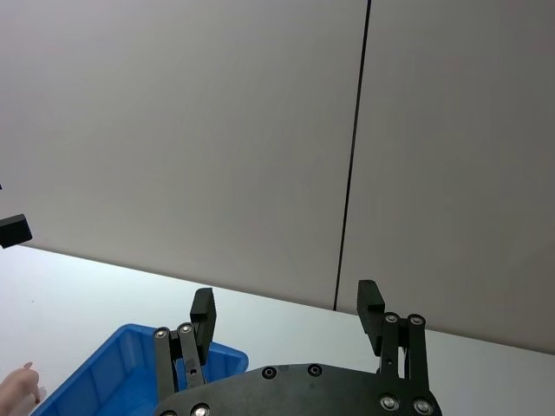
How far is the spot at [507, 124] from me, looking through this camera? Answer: 41.7 centimetres
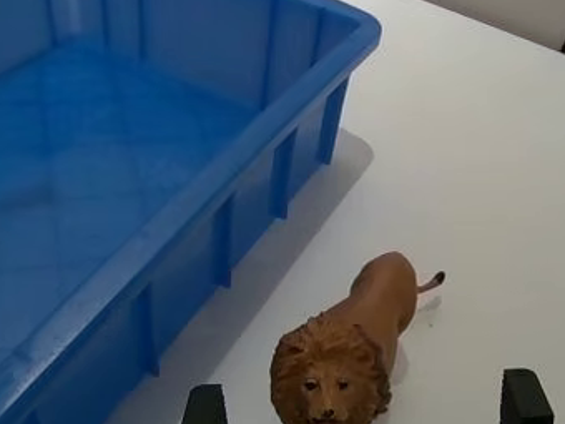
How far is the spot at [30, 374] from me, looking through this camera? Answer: 14.6 centimetres
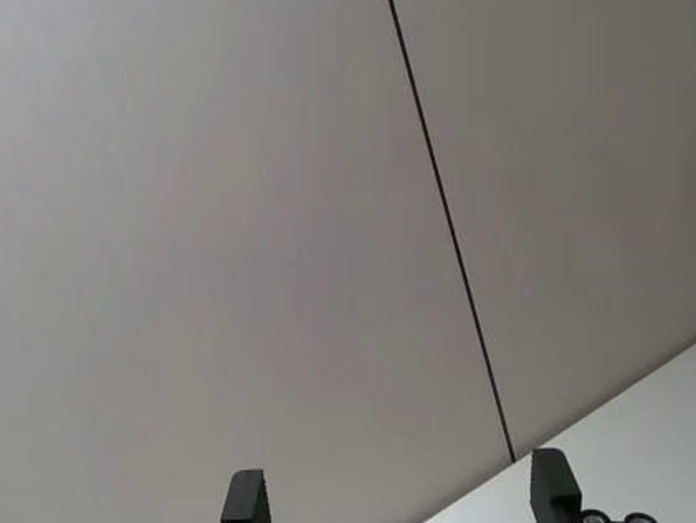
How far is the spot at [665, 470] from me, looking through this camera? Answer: 53.6 centimetres
